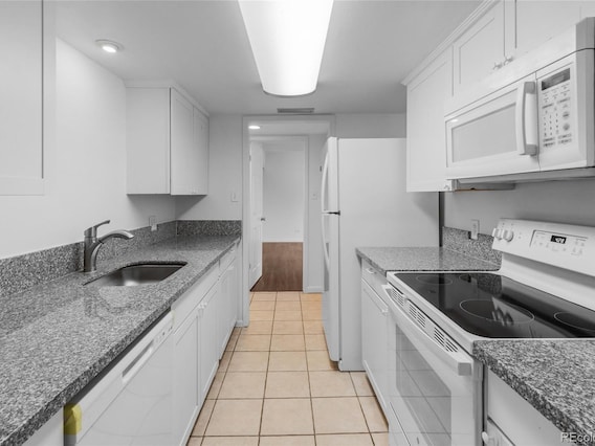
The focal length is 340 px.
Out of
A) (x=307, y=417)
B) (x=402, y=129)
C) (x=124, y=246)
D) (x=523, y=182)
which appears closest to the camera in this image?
(x=523, y=182)

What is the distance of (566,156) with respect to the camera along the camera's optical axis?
3.29 ft

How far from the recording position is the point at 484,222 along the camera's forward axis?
6.76 ft

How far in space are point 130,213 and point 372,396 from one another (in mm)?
2157

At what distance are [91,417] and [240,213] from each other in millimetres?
2706

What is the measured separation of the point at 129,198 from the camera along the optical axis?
2.53 metres

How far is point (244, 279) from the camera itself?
3.48m

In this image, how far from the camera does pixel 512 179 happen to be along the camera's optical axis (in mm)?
1309

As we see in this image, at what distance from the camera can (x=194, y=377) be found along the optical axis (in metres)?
1.79

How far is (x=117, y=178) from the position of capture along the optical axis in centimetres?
237

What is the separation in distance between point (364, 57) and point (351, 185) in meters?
0.85

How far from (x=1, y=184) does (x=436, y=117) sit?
2061 mm

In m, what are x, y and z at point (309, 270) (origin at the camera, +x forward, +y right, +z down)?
(4.58, 0.16, 0.65)

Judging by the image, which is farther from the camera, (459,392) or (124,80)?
(124,80)

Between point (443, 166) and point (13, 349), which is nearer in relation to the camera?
point (13, 349)

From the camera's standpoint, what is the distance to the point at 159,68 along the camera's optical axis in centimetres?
222

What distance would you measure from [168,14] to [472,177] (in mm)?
1597

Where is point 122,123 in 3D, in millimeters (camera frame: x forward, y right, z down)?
(2427, -1275, -725)

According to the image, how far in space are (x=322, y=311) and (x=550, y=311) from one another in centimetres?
253

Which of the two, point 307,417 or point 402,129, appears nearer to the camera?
point 307,417

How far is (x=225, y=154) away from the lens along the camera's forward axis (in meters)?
3.45

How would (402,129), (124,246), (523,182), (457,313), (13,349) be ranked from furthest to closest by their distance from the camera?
(402,129) → (124,246) → (523,182) → (457,313) → (13,349)

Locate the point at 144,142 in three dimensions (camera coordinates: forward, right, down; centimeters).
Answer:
(250, -115, -60)
